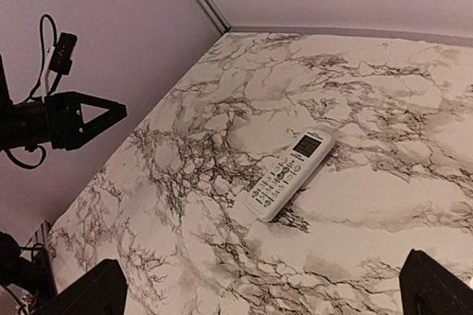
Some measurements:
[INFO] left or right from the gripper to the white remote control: right
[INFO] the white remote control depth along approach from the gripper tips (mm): 256
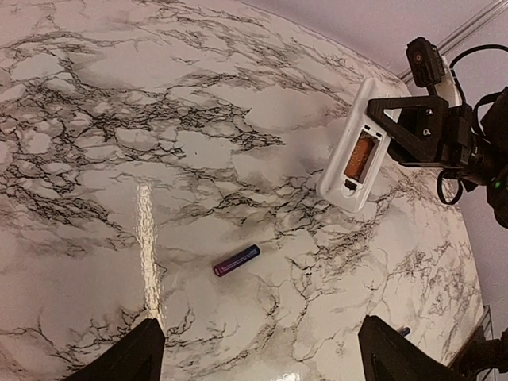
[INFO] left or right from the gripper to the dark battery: left
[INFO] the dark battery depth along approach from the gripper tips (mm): 111
